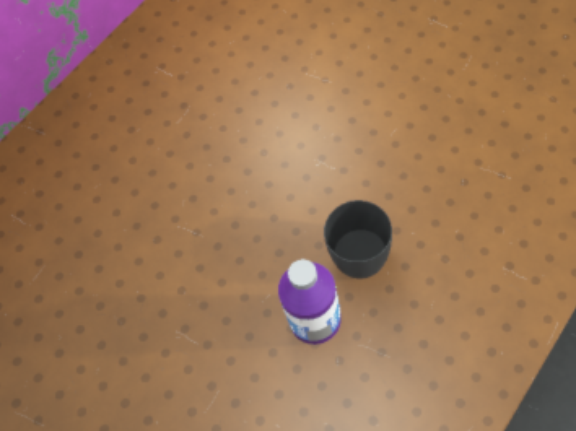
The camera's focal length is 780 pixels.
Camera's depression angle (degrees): 62
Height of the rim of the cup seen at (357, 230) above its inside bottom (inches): 3
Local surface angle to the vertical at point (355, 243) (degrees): 90
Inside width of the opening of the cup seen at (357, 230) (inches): 3
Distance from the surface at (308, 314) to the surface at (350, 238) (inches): 7
